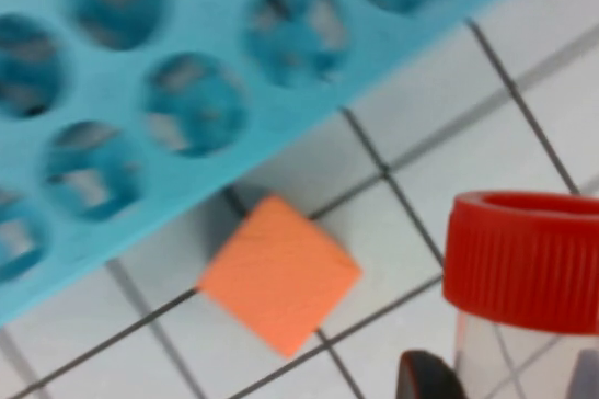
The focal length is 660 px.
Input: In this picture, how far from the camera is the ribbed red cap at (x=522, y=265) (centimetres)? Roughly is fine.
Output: 9
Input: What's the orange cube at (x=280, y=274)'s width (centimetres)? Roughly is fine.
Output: 4
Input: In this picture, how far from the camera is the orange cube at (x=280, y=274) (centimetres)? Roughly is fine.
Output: 19
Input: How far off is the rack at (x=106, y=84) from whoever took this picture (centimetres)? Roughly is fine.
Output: 17
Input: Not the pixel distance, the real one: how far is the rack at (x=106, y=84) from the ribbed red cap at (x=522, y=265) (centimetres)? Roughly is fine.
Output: 12
